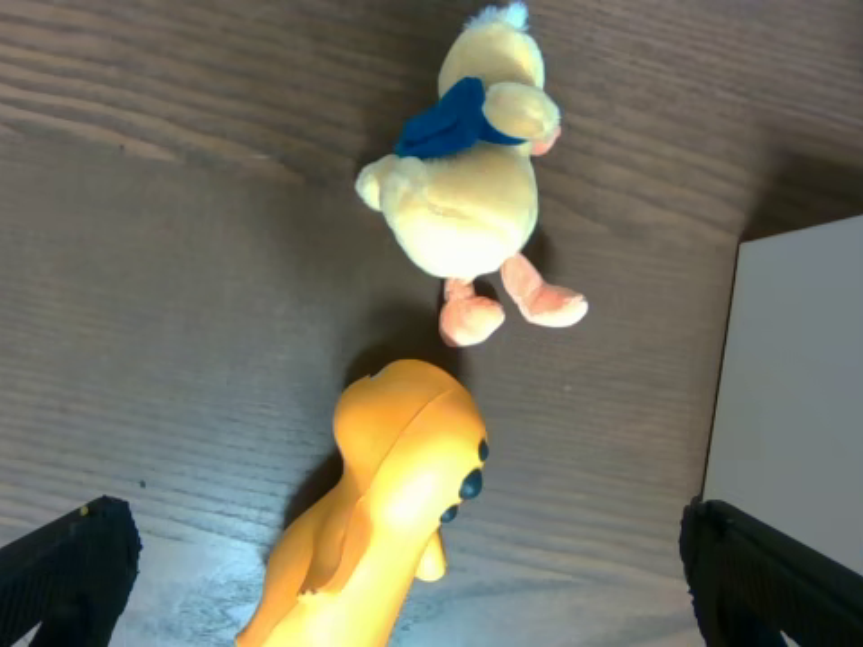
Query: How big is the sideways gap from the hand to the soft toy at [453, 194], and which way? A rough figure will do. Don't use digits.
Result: right by two centimetres
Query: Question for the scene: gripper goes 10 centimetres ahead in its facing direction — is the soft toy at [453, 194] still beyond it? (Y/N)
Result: Y
